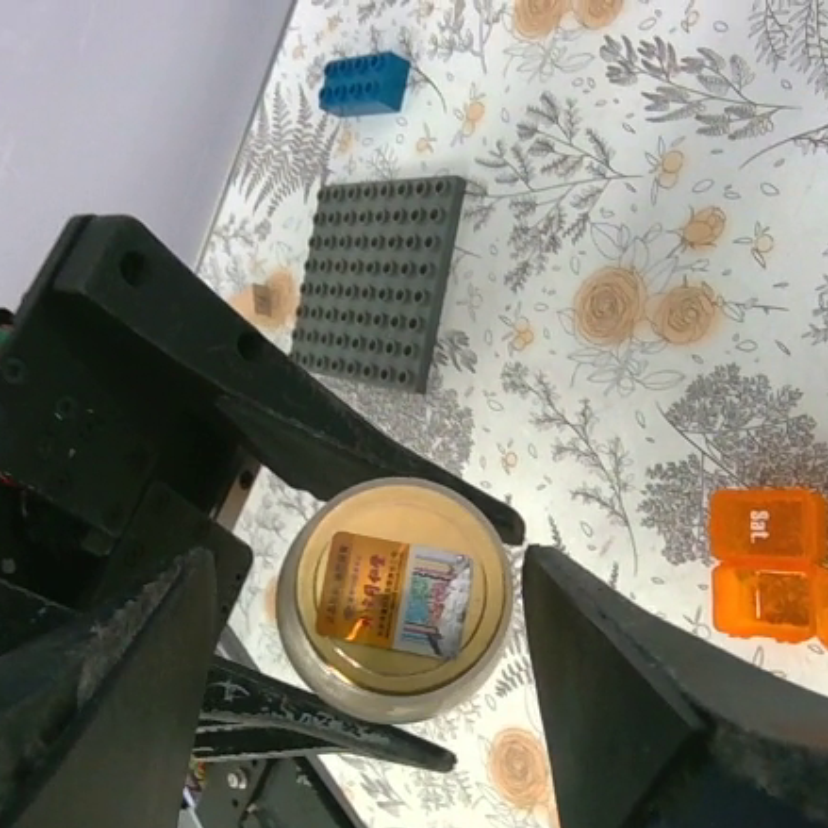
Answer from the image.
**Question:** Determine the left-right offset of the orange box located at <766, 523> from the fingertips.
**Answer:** Right by 0.154 m

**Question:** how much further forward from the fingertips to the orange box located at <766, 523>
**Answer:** 0.103 m

